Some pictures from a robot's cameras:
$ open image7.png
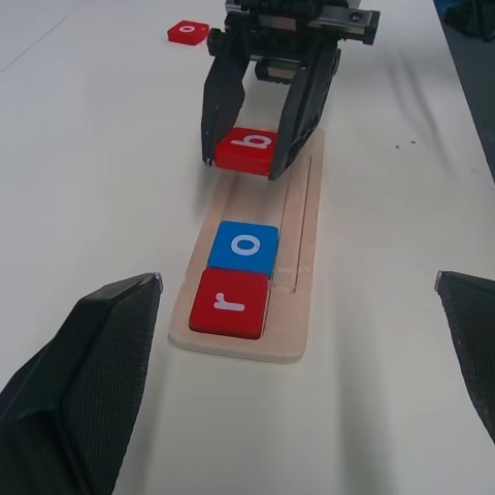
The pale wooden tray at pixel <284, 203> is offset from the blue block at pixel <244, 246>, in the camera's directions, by 20mm right, 25mm up and 30mm forward.
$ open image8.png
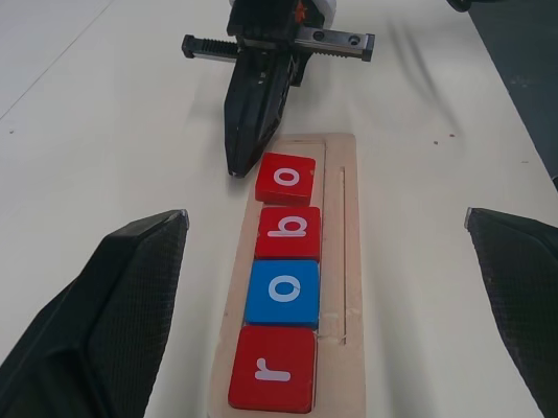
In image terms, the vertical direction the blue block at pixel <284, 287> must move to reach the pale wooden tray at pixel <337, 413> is down.
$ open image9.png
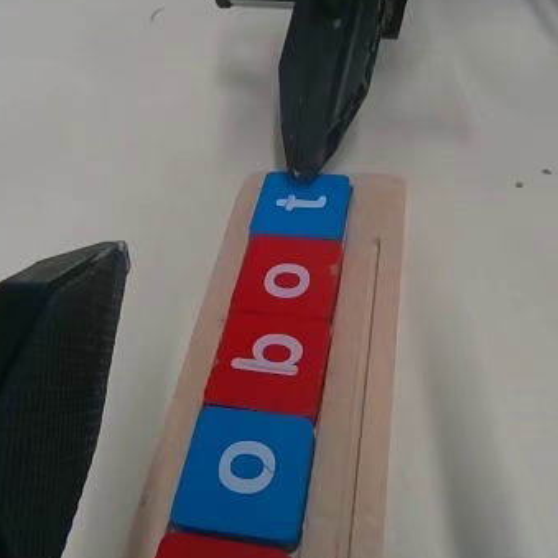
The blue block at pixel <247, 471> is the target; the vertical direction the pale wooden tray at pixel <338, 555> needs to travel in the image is up.
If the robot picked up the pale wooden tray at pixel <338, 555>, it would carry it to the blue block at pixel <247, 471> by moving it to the left in the frame.
